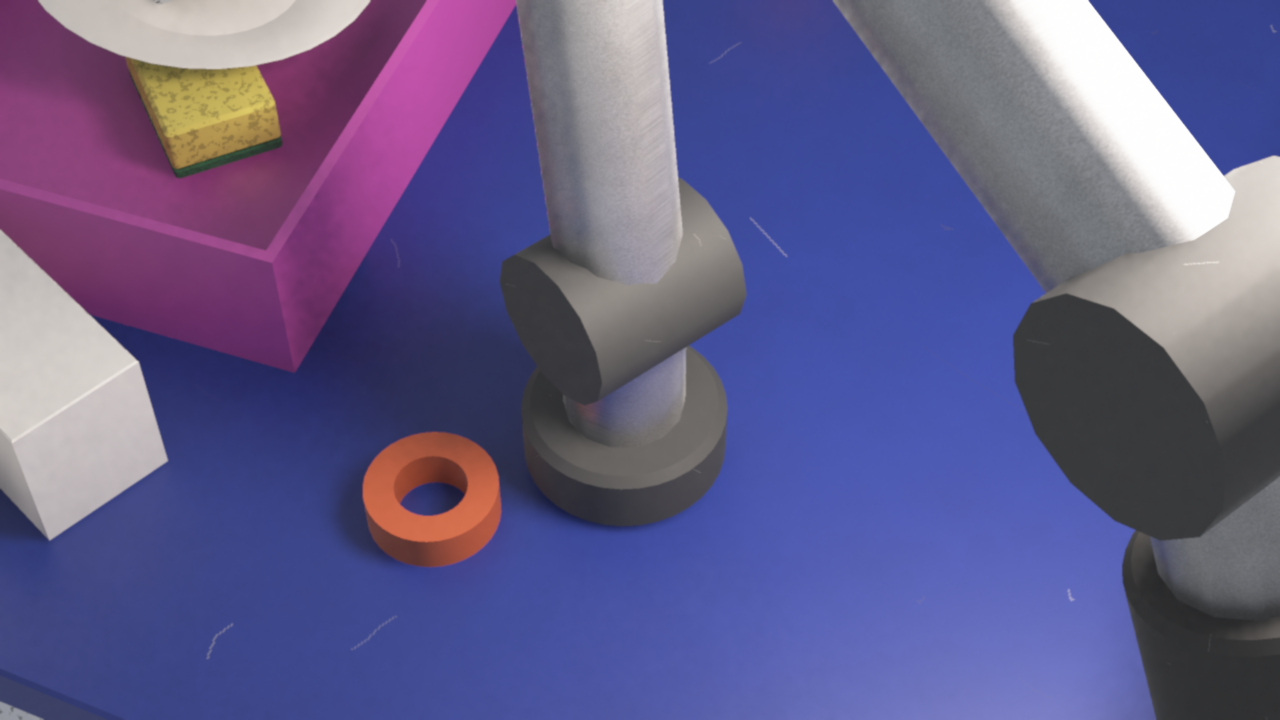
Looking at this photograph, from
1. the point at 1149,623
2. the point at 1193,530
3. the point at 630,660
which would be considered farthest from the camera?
the point at 630,660

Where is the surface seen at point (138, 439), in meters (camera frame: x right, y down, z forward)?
(-0.218, 0.035, 0.897)

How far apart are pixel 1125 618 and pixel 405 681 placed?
0.990 ft

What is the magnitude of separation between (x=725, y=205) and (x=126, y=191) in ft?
0.976

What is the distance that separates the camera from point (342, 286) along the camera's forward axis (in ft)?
3.227

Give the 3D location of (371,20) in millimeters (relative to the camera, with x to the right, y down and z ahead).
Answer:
(-144, -182, 1107)

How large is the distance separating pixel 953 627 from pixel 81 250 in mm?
425

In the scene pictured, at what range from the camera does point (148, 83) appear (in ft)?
3.379

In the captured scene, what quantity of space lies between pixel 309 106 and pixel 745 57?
0.754 feet

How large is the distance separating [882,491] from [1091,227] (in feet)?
1.371

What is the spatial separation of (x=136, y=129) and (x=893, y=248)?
389 mm

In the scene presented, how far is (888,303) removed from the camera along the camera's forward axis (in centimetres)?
98.0

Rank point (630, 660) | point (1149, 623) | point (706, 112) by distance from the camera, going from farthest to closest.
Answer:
point (706, 112)
point (630, 660)
point (1149, 623)

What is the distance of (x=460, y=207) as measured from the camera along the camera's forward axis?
102.2 centimetres

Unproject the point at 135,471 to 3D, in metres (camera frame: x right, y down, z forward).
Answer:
(-0.222, 0.049, 0.909)

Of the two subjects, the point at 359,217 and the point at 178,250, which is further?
the point at 359,217

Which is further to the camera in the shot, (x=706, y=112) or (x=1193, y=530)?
(x=706, y=112)

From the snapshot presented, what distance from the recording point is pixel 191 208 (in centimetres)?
101.8

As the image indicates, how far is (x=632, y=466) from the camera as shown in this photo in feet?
2.872

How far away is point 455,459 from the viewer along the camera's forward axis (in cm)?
89.8

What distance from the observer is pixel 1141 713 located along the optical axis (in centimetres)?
83.8

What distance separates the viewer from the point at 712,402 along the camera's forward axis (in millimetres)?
897
